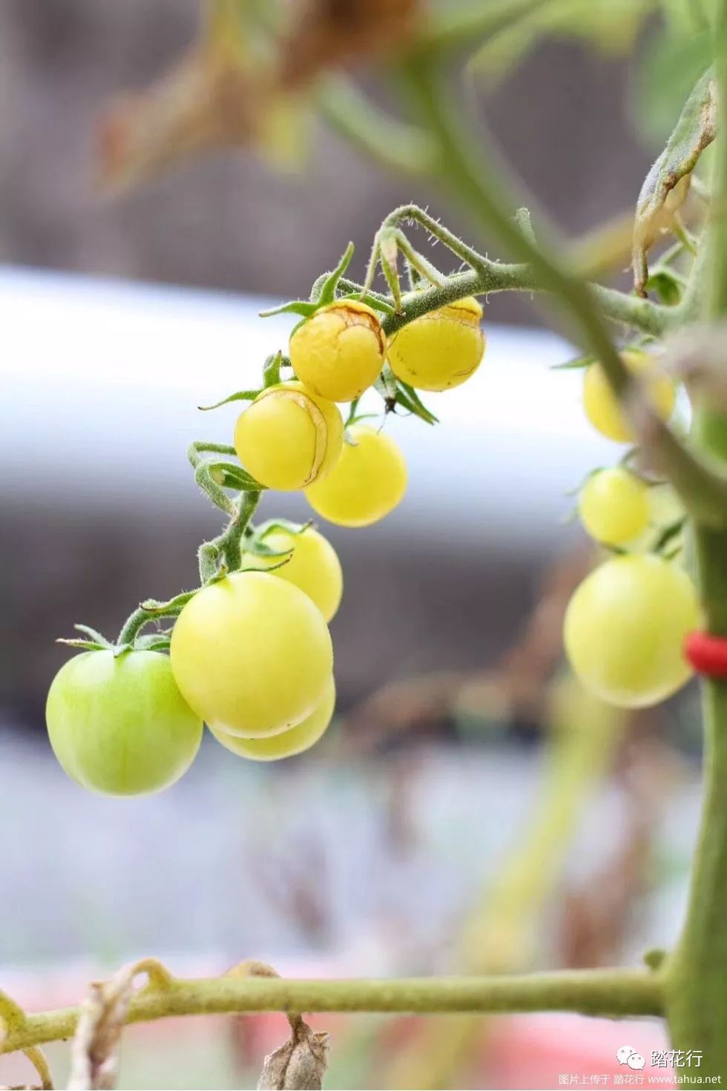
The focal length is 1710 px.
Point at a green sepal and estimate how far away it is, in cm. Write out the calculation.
Position in the image: (234, 398)
Edge pixels: (198, 408), (261, 391)
Size in pixels = √((261 - 198)² + (408 - 391)²) = 65 px
Physical size ≈ 1.0 cm
Depth = focal length · physical size / size in pixels = 1710 · 1.0 / 65 = 26.3 cm
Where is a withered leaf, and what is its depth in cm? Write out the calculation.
Position in the image: (673, 175)
Edge pixels: (634, 286), (713, 74)
Size in pixels = √((713 - 634)² + (286 - 74)²) = 226 px
Physical size ≈ 3.6 cm
Depth = focal length · physical size / size in pixels = 1710 · 3.6 / 226 = 27.2 cm
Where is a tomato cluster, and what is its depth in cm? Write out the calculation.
Position in the image: (274, 578)
Edge pixels: (125, 792), (466, 299)
Size in pixels = √((466 - 125)² + (792 - 299)²) = 599 px
Physical size ≈ 9.4 cm
Depth = focal length · physical size / size in pixels = 1710 · 9.4 / 599 = 26.8 cm
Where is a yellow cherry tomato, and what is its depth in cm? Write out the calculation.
Position in the image: (252, 655)
Edge pixels: (219, 581), (285, 729)
Size in pixels = √((285 - 219)² + (729 - 581)²) = 162 px
Physical size ≈ 2.5 cm
Depth = focal length · physical size / size in pixels = 1710 · 2.5 / 162 = 26.4 cm
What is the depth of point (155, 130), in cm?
18.9
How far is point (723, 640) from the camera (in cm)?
27.5
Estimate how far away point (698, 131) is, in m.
0.269
